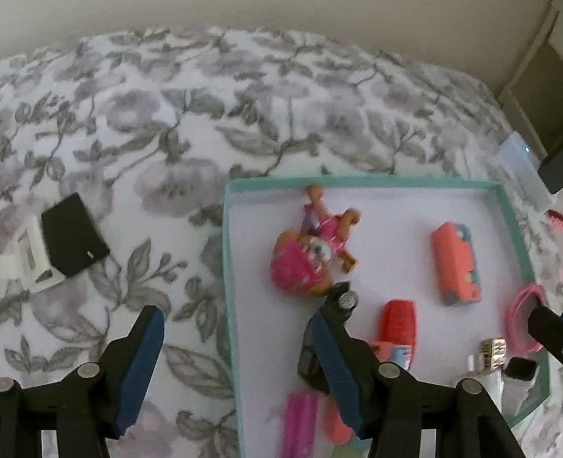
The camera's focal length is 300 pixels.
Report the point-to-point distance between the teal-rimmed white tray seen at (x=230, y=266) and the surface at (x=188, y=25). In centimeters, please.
37.0 cm
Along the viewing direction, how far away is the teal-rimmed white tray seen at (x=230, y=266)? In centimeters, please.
19.4 cm
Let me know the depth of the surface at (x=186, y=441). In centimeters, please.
15.5 cm
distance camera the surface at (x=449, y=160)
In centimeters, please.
30.0 cm
